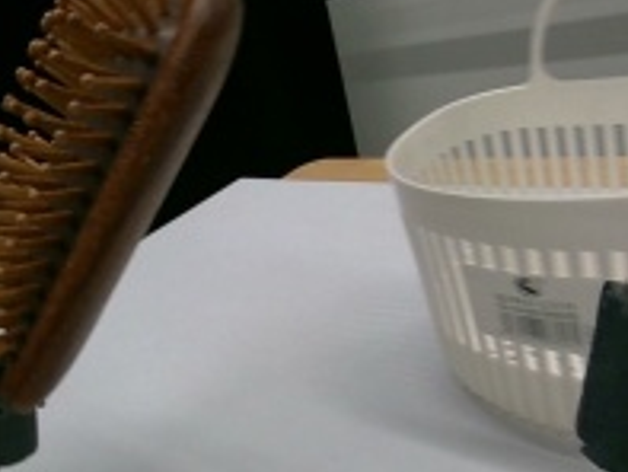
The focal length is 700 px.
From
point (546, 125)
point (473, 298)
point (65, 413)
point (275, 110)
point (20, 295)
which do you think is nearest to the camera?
point (20, 295)

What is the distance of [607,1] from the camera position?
1.395 metres

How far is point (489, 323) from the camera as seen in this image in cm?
25.8

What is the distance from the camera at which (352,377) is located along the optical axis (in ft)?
1.094

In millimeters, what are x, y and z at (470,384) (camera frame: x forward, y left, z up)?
(293, -62, -61)

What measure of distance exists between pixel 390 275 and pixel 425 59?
132.4 cm

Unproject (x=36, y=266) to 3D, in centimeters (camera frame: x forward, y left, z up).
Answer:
(16.3, 6.8, -0.7)

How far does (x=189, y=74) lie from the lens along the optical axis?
14.8 centimetres

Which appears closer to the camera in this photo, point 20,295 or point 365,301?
point 20,295

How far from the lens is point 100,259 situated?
155mm

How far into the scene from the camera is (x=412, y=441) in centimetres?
28.4

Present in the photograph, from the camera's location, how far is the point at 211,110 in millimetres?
1588

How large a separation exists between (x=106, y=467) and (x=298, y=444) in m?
0.094

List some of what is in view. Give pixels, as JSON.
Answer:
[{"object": "brush", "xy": [97, 138]}]

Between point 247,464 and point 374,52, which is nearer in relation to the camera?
point 247,464

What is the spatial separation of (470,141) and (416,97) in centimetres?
141.3

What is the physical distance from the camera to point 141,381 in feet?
1.239

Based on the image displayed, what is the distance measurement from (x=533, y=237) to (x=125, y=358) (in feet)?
0.871
